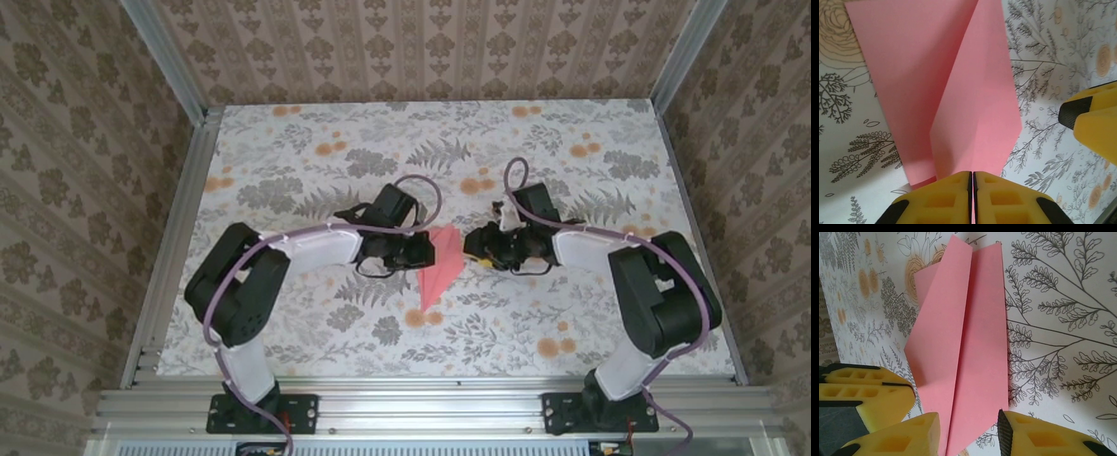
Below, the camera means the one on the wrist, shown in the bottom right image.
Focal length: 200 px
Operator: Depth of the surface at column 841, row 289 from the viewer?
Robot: ~381 mm
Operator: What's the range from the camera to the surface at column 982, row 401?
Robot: ~141 mm
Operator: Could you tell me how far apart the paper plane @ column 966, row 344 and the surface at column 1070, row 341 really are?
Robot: ~69 mm
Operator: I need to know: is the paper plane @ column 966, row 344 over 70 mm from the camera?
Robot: Yes
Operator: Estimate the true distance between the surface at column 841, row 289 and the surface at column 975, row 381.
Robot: ~370 mm
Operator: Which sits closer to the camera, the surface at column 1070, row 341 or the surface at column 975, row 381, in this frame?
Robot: The surface at column 1070, row 341
